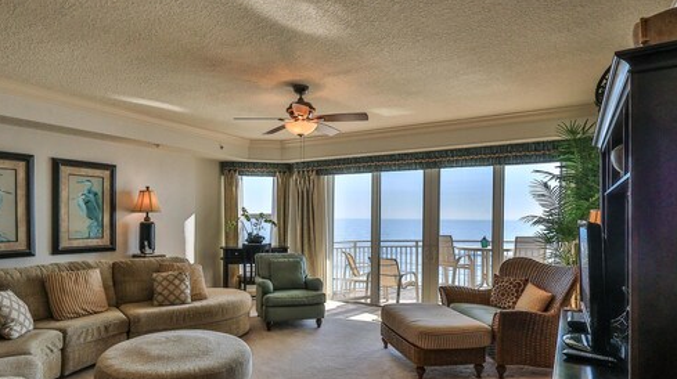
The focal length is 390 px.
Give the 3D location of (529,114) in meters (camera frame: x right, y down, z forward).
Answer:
(2.13, -0.84, 4.72)

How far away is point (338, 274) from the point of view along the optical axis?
651 centimetres

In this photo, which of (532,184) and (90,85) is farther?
(532,184)

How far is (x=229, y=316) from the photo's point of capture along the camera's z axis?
4073mm

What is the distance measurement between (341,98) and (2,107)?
10.2ft

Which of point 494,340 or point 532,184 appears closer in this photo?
point 494,340

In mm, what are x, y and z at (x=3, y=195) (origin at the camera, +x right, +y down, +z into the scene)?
(-3284, 58, 3559)

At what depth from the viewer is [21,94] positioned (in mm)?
3429

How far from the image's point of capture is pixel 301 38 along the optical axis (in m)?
2.63

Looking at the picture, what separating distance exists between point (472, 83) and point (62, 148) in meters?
4.27

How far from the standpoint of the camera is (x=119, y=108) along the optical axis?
423cm

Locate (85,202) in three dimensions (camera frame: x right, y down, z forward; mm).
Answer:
(-2939, 151, 4293)

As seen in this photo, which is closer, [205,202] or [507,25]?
[507,25]

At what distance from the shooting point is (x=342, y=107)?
14.2 ft

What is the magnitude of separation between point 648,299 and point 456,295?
121 inches

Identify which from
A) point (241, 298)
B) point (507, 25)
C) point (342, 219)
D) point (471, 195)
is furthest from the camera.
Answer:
point (342, 219)

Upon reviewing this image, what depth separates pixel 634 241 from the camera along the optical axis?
1360 millimetres

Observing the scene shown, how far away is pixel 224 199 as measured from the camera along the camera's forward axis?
6.16 meters

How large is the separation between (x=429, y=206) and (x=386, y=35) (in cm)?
331

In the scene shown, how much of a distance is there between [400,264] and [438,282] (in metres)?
0.70

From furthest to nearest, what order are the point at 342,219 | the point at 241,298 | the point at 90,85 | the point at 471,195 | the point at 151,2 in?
1. the point at 342,219
2. the point at 471,195
3. the point at 241,298
4. the point at 90,85
5. the point at 151,2

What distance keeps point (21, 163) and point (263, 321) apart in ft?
10.3

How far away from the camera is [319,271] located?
625 cm
